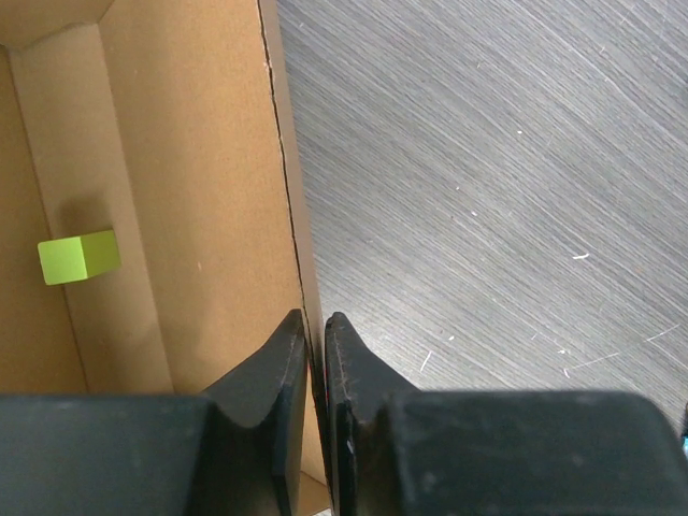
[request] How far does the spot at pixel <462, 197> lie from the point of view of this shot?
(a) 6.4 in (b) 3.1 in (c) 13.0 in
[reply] (c)
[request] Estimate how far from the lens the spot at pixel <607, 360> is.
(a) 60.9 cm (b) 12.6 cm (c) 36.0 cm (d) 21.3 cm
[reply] (c)
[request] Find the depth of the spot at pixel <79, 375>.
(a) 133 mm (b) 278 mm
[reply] (b)
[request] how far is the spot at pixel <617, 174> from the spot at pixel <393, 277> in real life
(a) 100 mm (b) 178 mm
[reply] (b)
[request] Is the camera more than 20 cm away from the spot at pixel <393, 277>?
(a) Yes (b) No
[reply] (a)
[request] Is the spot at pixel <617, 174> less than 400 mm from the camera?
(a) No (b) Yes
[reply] (b)
